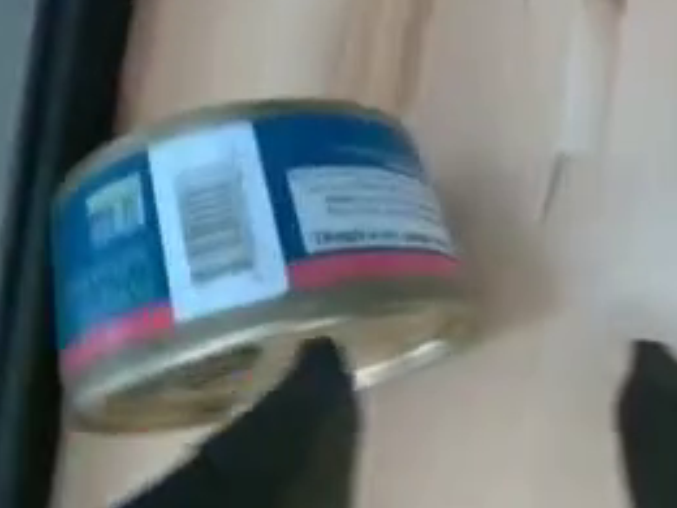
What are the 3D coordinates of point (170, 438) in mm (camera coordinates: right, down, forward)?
(-47, 52, 245)

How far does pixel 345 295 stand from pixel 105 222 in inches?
1.77

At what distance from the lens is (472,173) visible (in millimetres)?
202

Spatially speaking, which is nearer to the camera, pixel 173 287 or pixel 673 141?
pixel 173 287

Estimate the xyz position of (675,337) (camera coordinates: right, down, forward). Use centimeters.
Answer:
(7.2, 1.8, 17.6)

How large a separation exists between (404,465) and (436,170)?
73mm

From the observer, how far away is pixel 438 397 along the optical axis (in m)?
0.204

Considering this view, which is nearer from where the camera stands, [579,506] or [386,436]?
[579,506]

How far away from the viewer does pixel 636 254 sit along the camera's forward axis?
18.1 cm

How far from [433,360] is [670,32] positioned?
92 mm

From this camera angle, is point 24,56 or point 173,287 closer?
point 173,287

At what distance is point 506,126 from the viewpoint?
0.198 metres

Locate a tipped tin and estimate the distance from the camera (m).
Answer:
(259,274), 0.137 m

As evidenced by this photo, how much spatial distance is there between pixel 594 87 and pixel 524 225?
35mm

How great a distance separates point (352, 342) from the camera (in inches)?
6.29

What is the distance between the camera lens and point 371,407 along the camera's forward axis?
0.213 metres

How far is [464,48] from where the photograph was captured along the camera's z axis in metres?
0.204

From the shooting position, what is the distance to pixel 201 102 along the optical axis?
0.246m
